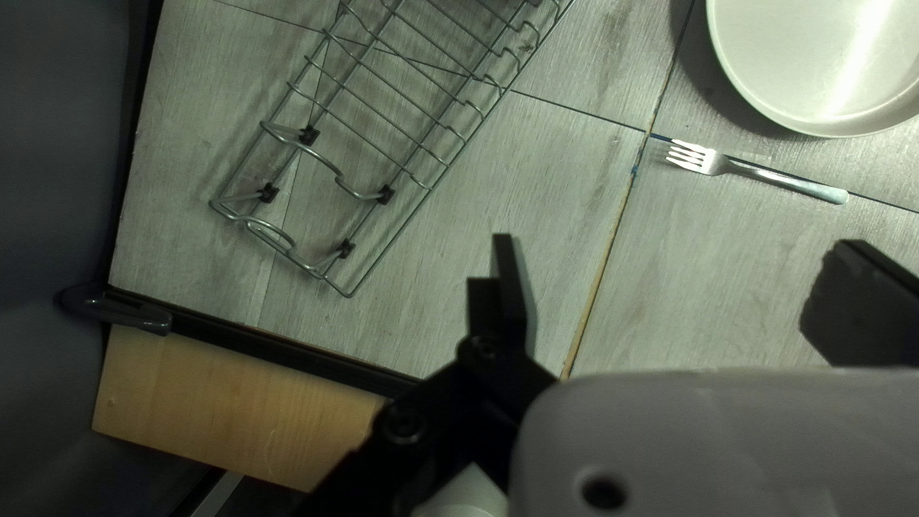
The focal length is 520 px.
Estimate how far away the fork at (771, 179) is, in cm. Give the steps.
Actual span ≈ 17.1 cm
Endpoints: (671, 150), (845, 202)
Span in the image = sqrt((845 - 671)^2 + (202 - 150)^2) = 182 px
Distance from the camera = focal length * actual span / span in the image = 520 * 17.1 / 182 = 48.9 cm
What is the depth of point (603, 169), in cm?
49.1
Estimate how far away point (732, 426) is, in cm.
7.2
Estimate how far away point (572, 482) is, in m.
0.067
